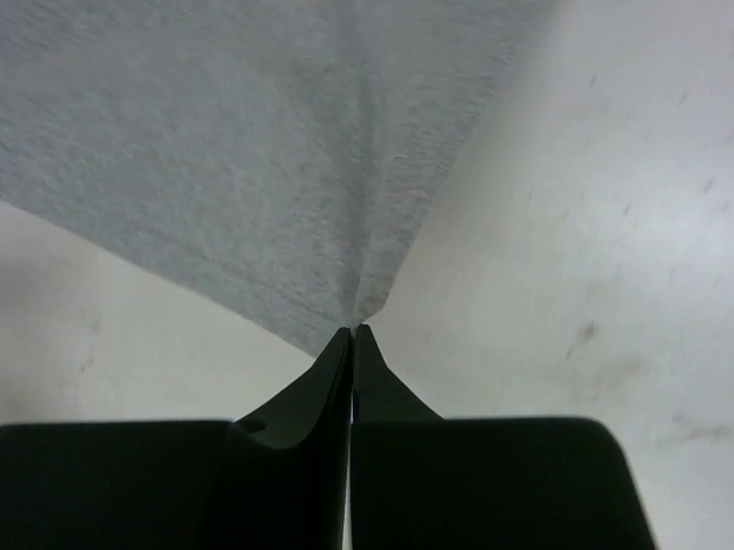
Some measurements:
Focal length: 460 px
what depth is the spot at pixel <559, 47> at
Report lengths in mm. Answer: 300
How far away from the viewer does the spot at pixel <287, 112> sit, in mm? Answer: 380
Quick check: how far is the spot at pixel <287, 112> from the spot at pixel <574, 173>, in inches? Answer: 8.9
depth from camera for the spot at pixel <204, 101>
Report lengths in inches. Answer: 15.9
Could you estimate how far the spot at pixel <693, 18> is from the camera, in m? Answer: 0.271
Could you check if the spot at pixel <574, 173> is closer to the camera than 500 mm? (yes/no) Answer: Yes.
